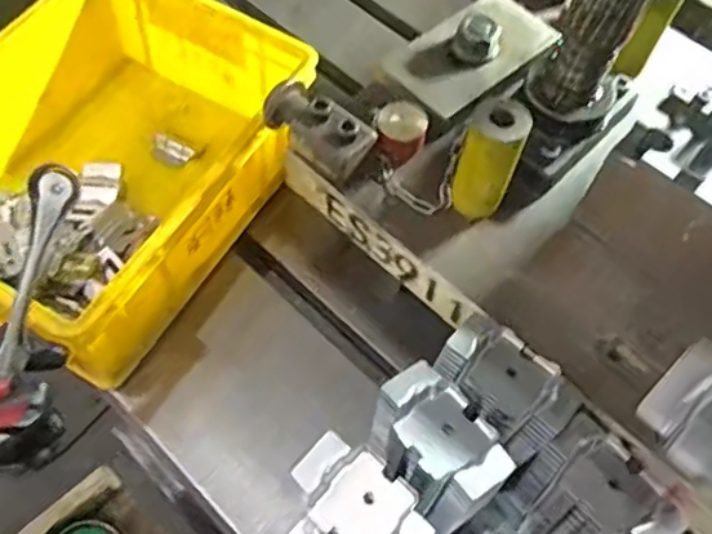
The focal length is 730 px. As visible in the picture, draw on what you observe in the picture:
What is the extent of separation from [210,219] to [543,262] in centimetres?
28.6

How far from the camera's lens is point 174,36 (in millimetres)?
744

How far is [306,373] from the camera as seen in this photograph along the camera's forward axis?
65.2 cm

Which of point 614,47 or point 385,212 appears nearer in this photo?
point 614,47

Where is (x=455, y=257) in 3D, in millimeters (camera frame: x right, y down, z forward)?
(75, -8, 560)

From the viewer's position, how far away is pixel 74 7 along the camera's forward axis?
0.69 metres

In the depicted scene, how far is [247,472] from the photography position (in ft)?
2.00

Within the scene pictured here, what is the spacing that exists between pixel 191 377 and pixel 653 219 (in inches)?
15.39

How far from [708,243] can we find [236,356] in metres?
0.38

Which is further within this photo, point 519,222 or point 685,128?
point 519,222

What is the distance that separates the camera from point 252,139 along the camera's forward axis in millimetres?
616

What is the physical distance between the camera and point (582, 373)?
0.51 meters

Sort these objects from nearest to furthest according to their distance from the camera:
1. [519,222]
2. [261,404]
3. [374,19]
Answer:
[519,222]
[261,404]
[374,19]

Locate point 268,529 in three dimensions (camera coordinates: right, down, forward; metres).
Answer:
(-0.070, 0.209, 0.585)

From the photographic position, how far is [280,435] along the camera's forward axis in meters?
0.63

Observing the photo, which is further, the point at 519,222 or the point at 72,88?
the point at 72,88

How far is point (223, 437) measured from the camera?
0.61 metres

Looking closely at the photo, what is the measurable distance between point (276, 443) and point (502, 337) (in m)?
0.23

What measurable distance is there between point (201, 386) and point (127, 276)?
0.14 metres

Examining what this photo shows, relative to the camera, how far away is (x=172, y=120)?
31.55 inches

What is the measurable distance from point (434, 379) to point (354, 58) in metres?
0.53

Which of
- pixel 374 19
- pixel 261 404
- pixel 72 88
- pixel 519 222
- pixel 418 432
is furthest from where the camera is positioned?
pixel 374 19

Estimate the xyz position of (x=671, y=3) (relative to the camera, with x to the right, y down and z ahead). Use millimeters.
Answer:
(253, -212, 591)
